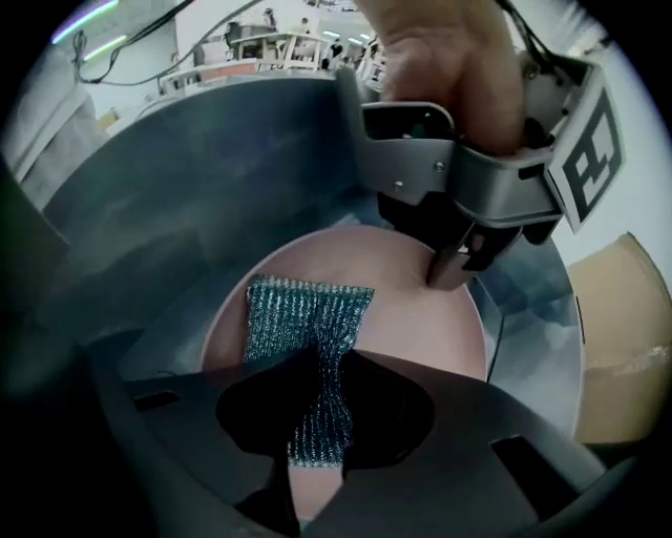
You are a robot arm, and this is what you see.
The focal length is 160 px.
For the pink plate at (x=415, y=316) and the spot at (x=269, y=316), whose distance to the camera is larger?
Of the pink plate at (x=415, y=316) and the spot at (x=269, y=316), the more distant from the viewpoint is the pink plate at (x=415, y=316).
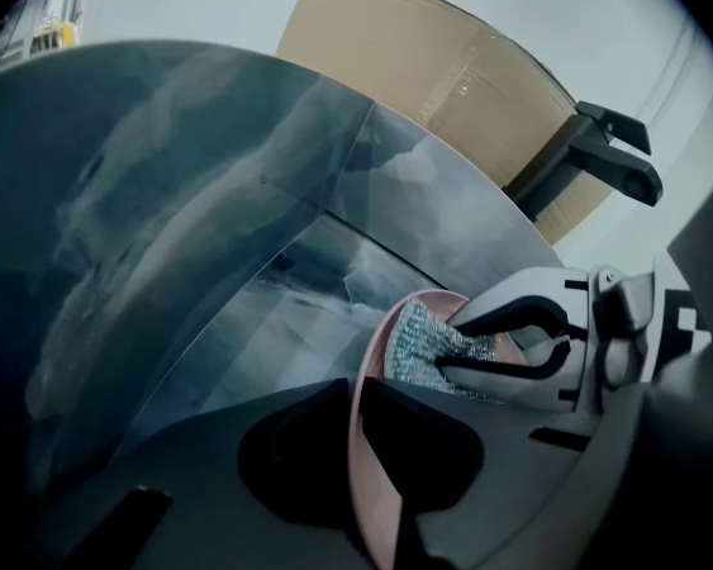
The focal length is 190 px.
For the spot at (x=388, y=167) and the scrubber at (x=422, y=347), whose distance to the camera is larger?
Of the spot at (x=388, y=167) and the scrubber at (x=422, y=347), the more distant from the viewpoint is the spot at (x=388, y=167).
